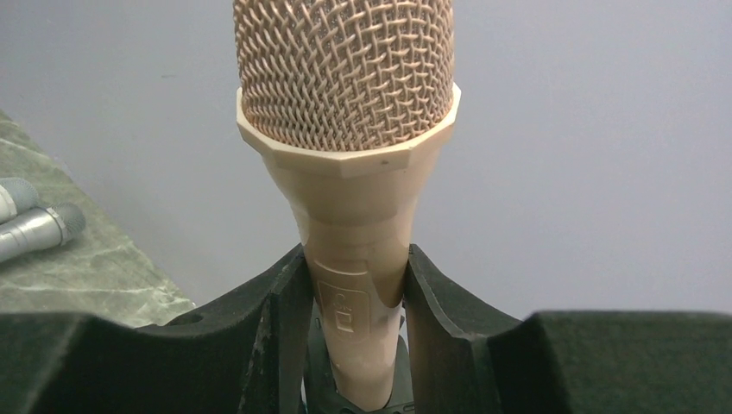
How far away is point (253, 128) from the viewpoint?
0.08m

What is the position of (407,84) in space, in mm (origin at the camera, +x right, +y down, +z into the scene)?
(7, -25, 77)

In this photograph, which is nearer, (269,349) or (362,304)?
(269,349)

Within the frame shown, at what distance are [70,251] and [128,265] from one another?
61 mm

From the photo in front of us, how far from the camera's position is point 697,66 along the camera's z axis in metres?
0.28

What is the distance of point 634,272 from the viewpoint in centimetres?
32.8

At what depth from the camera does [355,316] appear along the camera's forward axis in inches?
5.00

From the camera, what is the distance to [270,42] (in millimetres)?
72

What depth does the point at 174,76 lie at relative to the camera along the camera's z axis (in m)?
0.41

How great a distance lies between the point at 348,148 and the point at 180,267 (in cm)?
48.2

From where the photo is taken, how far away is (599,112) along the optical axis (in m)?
0.30

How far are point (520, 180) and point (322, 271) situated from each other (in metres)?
0.27

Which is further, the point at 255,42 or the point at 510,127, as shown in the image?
the point at 510,127

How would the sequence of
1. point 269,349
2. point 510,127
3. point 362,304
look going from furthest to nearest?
point 510,127 → point 362,304 → point 269,349

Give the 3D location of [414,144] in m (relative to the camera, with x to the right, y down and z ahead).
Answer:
(0.009, -0.013, 0.080)

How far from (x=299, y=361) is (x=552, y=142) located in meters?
0.29

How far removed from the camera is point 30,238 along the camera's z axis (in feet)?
1.26
